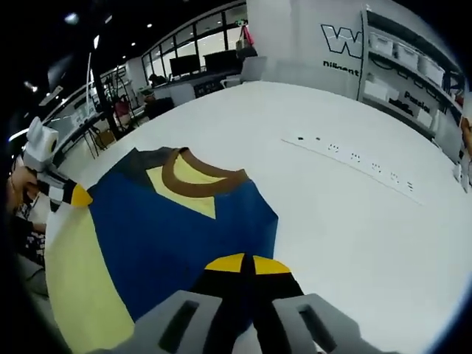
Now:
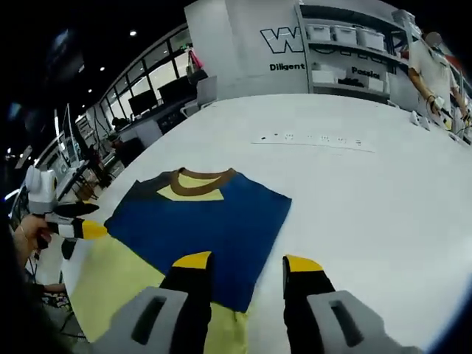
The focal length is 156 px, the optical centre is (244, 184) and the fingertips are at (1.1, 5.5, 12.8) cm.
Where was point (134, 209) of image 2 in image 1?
[117, 183]
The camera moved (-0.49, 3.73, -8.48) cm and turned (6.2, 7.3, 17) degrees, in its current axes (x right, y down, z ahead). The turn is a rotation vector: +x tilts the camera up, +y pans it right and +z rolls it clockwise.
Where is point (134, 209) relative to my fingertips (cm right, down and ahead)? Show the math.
Same point in image 1: (117, 183)
Lens distortion: too large to triangulate
Depth by eye ≈ 25.3 cm
Right of the camera ≈ -22.1 cm
Down from the camera ≈ 4.9 cm
From the fingertips = (right, down, depth) - fingertips = (-22.1, 4.9, 25.3) - (1.1, 5.5, 12.8) = (-23.2, -0.6, 12.5) cm
Between the fingers? no
